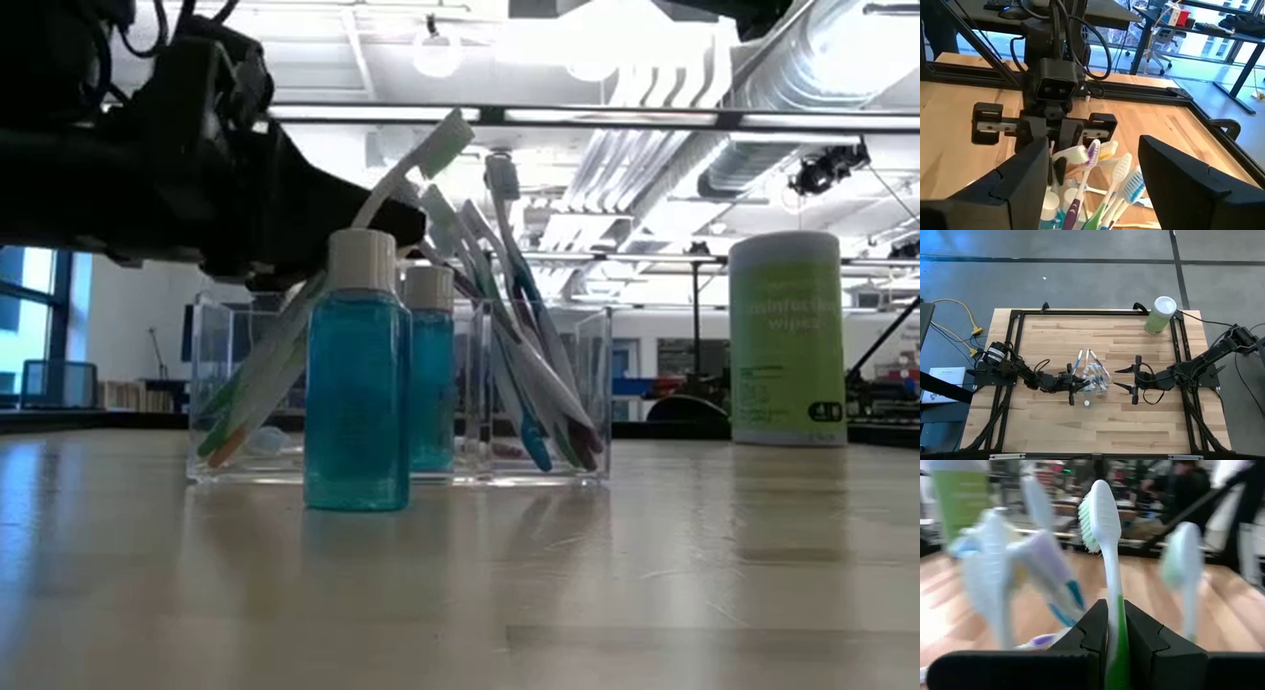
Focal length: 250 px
Input: Report the horizontal and vertical correction that brings the gripper in line with the brushes at pixel column 1076, row 204.
Output: 9 mm left, then 134 mm down
Input: remaining end effector advance to the brushes at pixel column 1076, row 204?
Output: 107 mm
